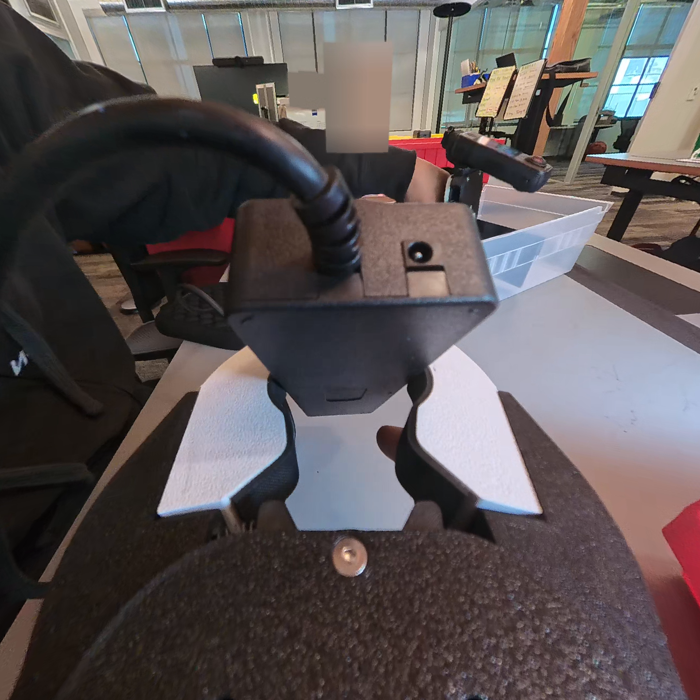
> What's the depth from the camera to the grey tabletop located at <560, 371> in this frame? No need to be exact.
29 cm
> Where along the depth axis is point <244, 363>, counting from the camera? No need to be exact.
10 cm
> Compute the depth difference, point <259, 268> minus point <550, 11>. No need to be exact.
-480 cm
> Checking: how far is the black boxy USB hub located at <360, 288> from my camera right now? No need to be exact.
5 cm
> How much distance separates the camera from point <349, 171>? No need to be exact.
36 cm
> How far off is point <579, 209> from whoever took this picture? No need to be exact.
44 cm
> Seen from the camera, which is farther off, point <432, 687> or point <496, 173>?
Point <496, 173>
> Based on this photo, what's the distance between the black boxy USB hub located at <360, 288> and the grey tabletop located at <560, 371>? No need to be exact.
32 cm
